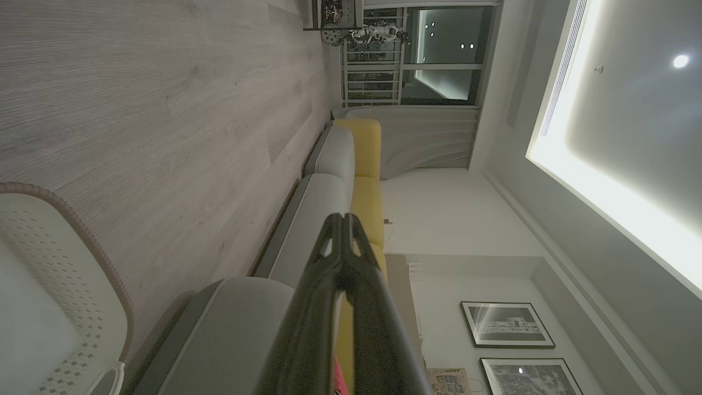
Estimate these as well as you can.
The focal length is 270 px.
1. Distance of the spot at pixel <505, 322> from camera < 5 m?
yes
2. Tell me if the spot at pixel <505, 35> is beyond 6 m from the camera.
no
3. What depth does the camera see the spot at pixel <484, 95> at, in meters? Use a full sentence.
The camera sees the spot at pixel <484, 95> at a depth of 3.65 m.
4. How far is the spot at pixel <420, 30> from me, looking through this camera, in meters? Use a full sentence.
The spot at pixel <420, 30> has a depth from the camera of 3.60 m.
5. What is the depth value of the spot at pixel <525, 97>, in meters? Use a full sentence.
Relative to the camera, the spot at pixel <525, 97> sits at a depth of 3.30 m.
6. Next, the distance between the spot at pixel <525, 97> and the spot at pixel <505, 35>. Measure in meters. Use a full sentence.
The spot at pixel <525, 97> and the spot at pixel <505, 35> are 0.81 m apart.
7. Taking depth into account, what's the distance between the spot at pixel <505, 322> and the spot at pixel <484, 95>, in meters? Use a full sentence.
Taking depth into account, the spot at pixel <505, 322> and the spot at pixel <484, 95> are 2.84 m apart.
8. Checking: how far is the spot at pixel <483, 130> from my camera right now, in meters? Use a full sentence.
Judging by eye, the spot at pixel <483, 130> is 3.85 m from the camera.
